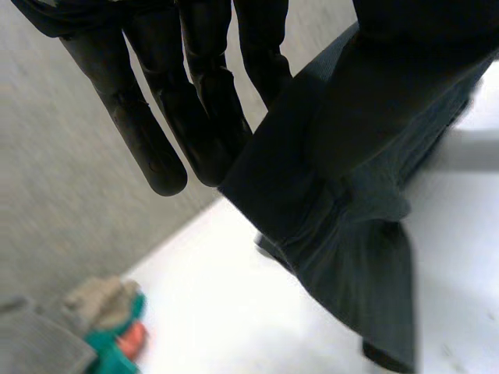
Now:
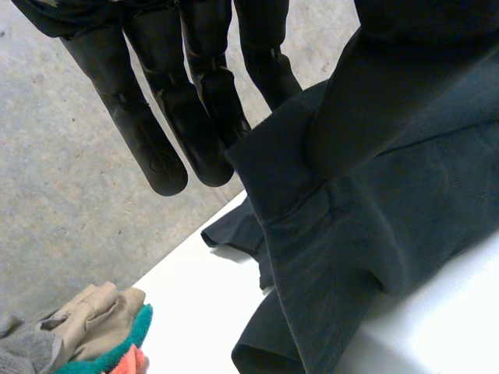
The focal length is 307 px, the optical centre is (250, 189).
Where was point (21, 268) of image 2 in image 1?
[31, 262]
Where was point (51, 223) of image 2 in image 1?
[57, 226]
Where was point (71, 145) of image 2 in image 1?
[75, 162]
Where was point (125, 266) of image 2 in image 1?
[116, 261]
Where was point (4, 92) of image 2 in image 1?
[21, 118]
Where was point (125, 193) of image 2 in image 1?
[119, 202]
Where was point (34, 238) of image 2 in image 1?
[43, 238]
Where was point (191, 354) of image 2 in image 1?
[179, 326]
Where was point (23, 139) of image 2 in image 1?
[35, 157]
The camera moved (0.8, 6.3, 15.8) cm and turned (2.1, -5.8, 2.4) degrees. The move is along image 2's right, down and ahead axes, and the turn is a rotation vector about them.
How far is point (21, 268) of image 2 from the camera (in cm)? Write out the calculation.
Match in image 1: (31, 262)
Lens distortion: small
Without the rotation = (31, 262) rotated by (-2.1, 5.8, -2.4) degrees = (76, 277)
Shift in x = 76 - 21 = 55 px
Pixels from centre = 76 - 250 = -174 px
Depth = (focal length · move right - pixels from centre · move ahead) / shift = (307 · 0.8 - (-174) · 15.8) / 55 = (245.6 - (-2749.2)) / 55 = 2994.8 / 55 = 54.5 cm
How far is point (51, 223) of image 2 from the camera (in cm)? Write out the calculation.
Match in image 1: (57, 226)
Lens distortion: small
Without the rotation = (57, 226) rotated by (-2.1, 5.8, -2.4) degrees = (99, 242)
Shift in x = 99 - 51 = 48 px
Pixels from centre = 99 - 250 = -151 px
Depth = (focal length · move right - pixels from centre · move ahead) / shift = (307 · 0.8 - (-151) · 15.8) / 48 = (245.6 - (-2385.8)) / 48 = 2631.4 / 48 = 54.8 cm
